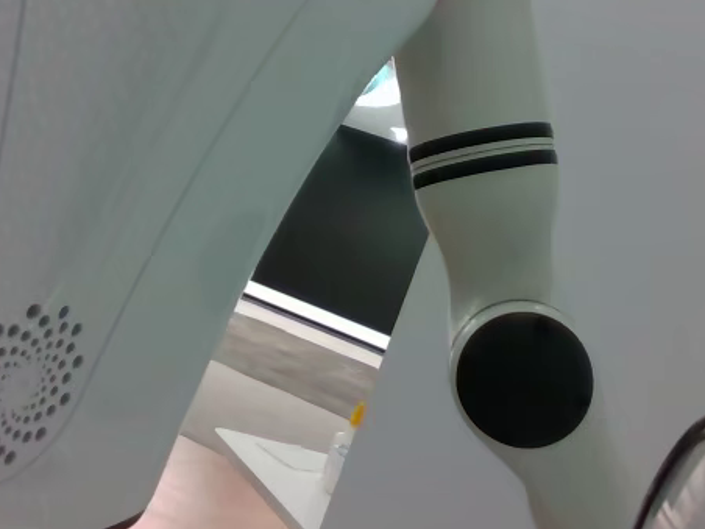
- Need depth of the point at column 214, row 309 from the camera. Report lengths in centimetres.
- Approximately 27.7 cm
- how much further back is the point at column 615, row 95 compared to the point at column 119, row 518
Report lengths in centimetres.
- Approximately 38.6 cm
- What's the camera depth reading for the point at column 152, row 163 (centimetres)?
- Approximately 21.8 cm
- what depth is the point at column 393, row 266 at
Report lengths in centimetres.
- Approximately 245.6 cm
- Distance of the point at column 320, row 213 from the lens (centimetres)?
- Approximately 249.9 cm
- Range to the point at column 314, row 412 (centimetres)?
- Approximately 221.6 cm
